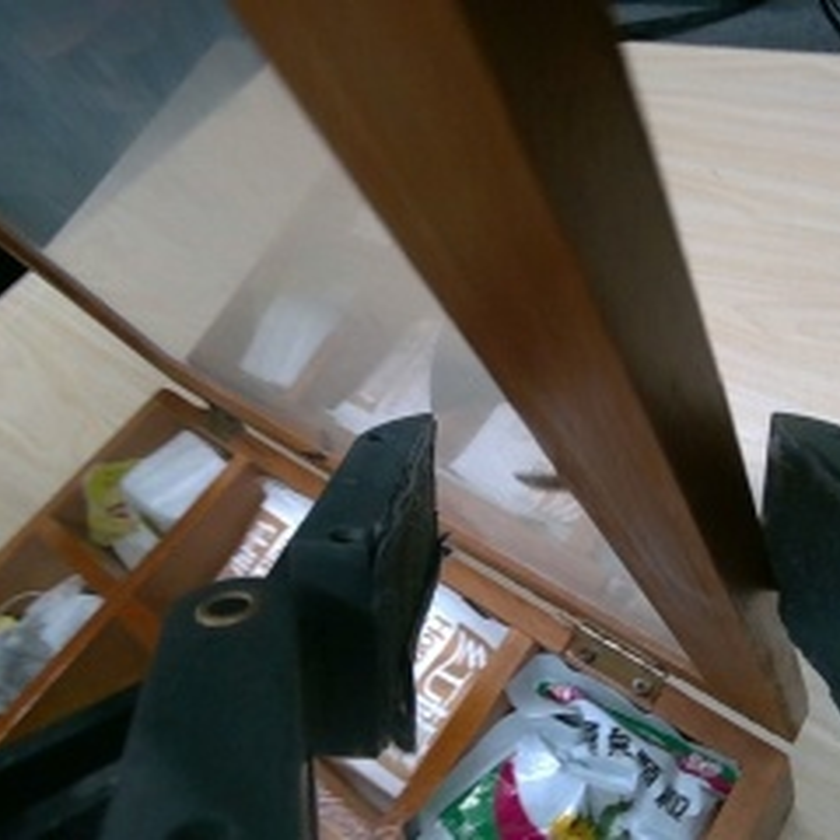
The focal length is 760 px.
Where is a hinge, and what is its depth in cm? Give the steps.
Position in the image: (593, 652)
Opposite edges: (572, 639), (659, 692)
Size in the image = sqrt((659 - 572)^2 + (692 - 639)^2) = 102 px
Real size ≈ 2.4 cm
Distance = focal length * real size / size in the image = 760 * 2.4 / 102 = 17.9 cm
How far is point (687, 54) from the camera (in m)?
0.41
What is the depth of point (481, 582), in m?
0.20
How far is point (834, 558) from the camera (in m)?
0.08
